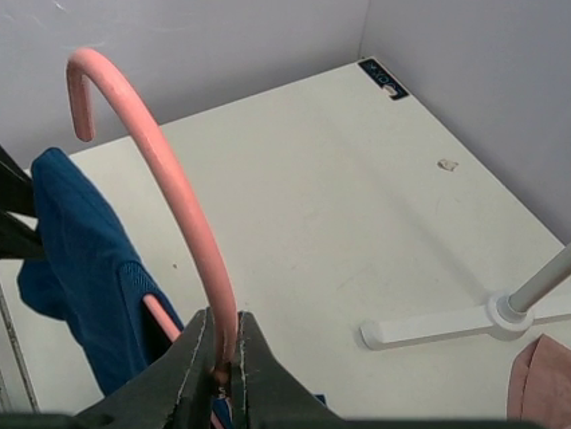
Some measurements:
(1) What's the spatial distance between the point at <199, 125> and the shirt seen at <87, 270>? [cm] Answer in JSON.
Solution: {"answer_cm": 63.0}
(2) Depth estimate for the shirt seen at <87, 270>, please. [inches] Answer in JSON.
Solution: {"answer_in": 8.8}
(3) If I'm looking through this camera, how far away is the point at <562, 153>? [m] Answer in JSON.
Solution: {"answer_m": 0.718}
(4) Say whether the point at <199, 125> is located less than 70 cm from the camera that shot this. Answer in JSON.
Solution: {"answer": false}
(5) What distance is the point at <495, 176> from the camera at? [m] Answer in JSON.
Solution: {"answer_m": 0.823}
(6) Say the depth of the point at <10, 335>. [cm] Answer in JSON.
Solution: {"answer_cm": 59.2}
